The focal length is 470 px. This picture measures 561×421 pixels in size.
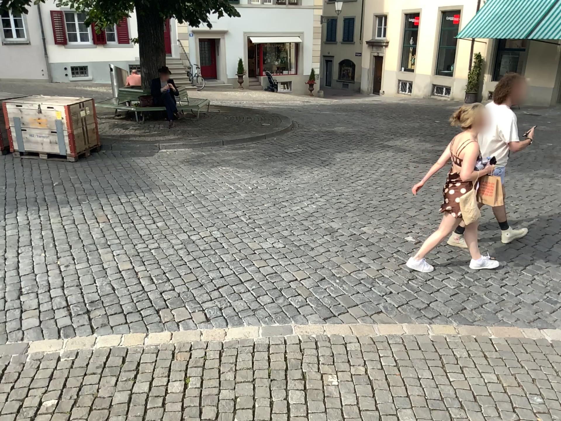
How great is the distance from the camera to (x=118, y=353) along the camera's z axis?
11.0ft

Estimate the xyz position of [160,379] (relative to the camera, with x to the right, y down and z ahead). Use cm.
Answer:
(-77, 112, 310)

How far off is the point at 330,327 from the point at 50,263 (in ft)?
9.28

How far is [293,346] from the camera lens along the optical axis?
137 inches

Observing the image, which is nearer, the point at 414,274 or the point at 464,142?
the point at 464,142

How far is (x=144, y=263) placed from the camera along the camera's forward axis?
461 cm

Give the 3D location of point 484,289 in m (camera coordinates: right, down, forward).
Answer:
(1.92, 0.72, 4.28)

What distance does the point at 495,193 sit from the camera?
168 inches

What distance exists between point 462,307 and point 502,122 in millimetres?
1883

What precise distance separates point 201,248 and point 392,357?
2363 millimetres

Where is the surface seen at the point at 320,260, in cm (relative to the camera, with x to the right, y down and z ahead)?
(45, 51, 477)

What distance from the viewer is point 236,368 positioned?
10.6ft

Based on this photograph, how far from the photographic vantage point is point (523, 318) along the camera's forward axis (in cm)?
390

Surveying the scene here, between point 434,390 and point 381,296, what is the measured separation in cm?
123

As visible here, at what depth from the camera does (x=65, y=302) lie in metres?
3.95

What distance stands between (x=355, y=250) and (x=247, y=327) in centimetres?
174

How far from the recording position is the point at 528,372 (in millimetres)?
3221

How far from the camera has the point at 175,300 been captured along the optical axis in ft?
13.3

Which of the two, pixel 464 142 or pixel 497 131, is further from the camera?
pixel 497 131

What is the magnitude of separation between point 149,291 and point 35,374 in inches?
47.4
